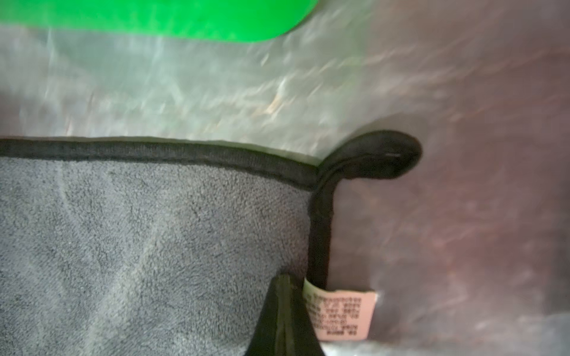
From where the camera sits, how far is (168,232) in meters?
0.101

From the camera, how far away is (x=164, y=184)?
3.91 inches

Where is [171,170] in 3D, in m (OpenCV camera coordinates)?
(-0.055, -0.002, 0.099)

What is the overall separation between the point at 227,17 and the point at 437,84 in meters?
0.100

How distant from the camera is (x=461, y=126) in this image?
85mm

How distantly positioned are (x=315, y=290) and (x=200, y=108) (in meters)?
0.100

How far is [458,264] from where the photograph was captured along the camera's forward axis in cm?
8.7

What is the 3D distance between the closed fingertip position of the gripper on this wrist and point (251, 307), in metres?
0.020

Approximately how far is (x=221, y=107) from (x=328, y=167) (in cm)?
5.9

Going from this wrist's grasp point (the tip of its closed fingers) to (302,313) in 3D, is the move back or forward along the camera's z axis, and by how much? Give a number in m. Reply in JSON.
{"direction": "back", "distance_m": 0.024}

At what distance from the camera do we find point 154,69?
0.105 metres

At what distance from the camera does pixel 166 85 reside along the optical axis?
4.08 inches

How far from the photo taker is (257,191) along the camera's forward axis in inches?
3.74

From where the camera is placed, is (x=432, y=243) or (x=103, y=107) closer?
(x=432, y=243)

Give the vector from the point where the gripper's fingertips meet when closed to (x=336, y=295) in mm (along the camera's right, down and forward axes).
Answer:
(25, 2, -2)

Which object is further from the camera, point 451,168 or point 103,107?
point 103,107

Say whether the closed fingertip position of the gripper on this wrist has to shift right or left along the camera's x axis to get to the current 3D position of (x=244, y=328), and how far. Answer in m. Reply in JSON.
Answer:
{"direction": "left", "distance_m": 0.020}

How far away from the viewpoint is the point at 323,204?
0.090 m

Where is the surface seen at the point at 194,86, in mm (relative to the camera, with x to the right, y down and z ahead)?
(-44, -42, 101)

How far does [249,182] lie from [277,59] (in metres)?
0.056

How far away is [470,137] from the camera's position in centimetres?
8.5

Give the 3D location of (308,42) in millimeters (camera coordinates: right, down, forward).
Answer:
(12, -58, 93)

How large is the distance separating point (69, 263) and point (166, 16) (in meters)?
0.133

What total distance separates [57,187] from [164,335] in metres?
0.093
